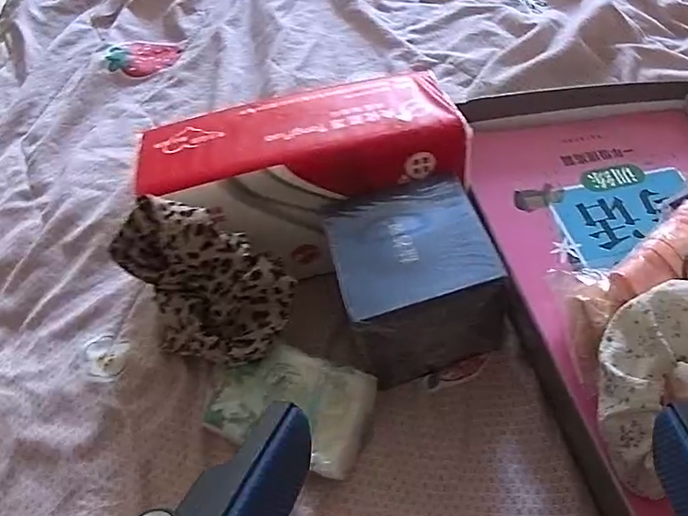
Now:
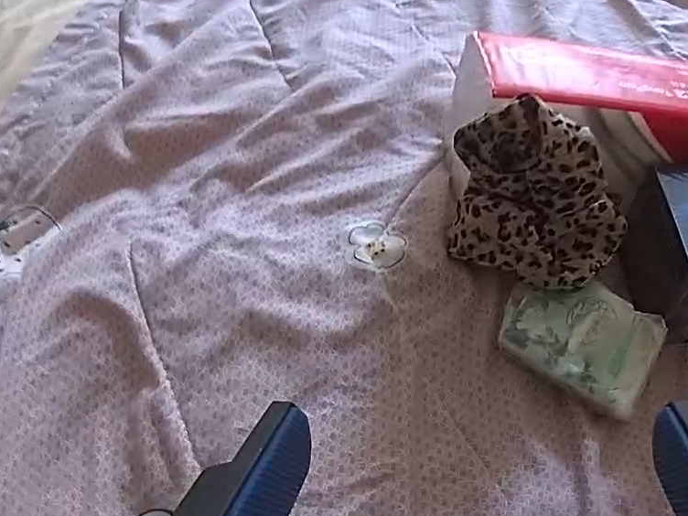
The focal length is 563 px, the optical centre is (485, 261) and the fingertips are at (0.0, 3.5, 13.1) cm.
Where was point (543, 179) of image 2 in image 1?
[185, 269]
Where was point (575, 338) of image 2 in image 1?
[267, 408]
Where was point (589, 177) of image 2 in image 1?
[221, 255]
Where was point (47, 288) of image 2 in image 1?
out of view
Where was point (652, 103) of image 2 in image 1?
[297, 149]
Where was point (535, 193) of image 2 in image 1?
[189, 281]
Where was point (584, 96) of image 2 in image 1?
[221, 168]
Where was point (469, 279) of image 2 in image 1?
[185, 369]
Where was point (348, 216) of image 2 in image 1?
[86, 334]
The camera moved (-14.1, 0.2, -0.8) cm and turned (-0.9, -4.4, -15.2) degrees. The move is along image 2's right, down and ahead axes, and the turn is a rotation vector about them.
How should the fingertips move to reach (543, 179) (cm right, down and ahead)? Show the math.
Match in image 1: (185, 269)
Lens distortion: too large to triangulate
Estimated depth ≈ 24.8 cm
Right of the camera = (x - centre x) · depth / focal length = (543 - 485) · 24.8 / 563 = 2.6 cm
Down from the camera = (y - centre y) · depth / focal length = (179 - 261) · 24.8 / 563 = -3.6 cm
From the fingertips = (right, down, depth) - fingertips = (2.6, -3.6, 24.8) - (0.0, 3.5, 13.1) = (2.6, -7.1, 11.7) cm
Between the fingers? no
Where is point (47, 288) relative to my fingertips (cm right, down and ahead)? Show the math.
Match in image 1: out of view, so can't triangulate
Estimated depth ≈ 21.6 cm
Right of the camera ≈ -21.7 cm
Down from the camera ≈ 1.4 cm
From the fingertips = (right, down, depth) - fingertips = (-21.7, 1.4, 21.6) - (0.0, 3.5, 13.1) = (-21.7, -2.1, 8.5) cm
Between the fingers? no
